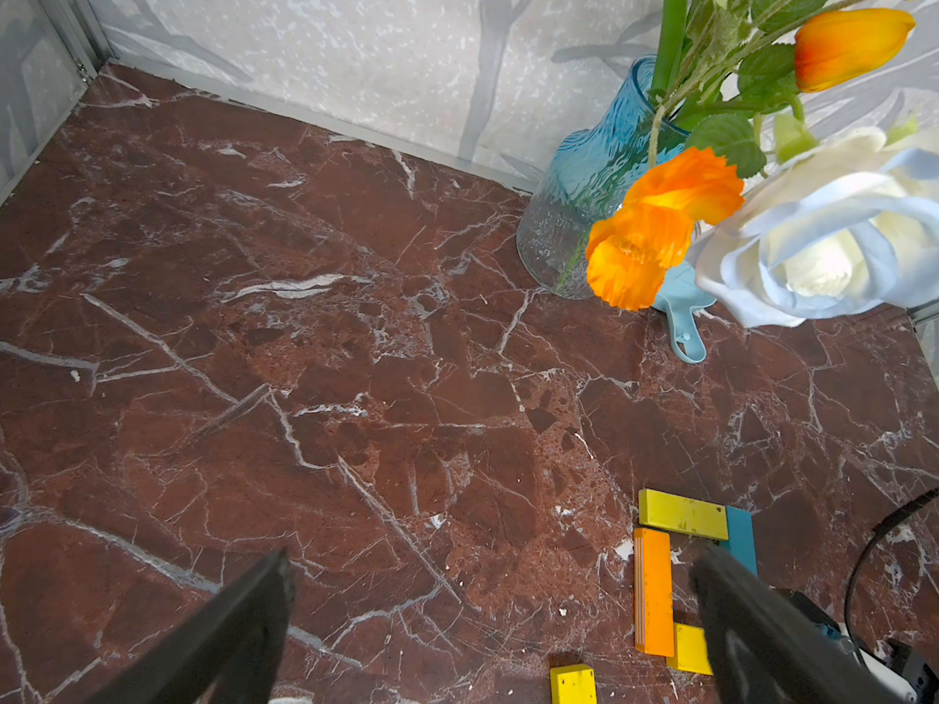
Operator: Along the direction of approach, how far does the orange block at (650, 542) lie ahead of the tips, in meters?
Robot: 0.18 meters along the approach axis.
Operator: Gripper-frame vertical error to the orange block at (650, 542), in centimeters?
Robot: The gripper should go 22 centimeters down.
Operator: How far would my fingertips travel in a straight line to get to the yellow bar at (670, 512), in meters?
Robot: The yellow bar at (670, 512) is 0.34 meters away.
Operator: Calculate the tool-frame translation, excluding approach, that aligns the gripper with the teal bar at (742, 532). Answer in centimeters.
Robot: The alignment correction needed for the teal bar at (742, 532) in the end effector's frame is 24 centimeters to the right and 24 centimeters down.
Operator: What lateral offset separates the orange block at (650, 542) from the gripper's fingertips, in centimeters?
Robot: 14 centimeters to the right.
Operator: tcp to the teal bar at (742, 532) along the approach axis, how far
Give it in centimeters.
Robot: 21 centimeters in the pointing direction.
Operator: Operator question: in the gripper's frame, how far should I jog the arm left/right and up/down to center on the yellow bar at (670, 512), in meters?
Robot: Shift 0.16 meters to the right and 0.21 meters down.
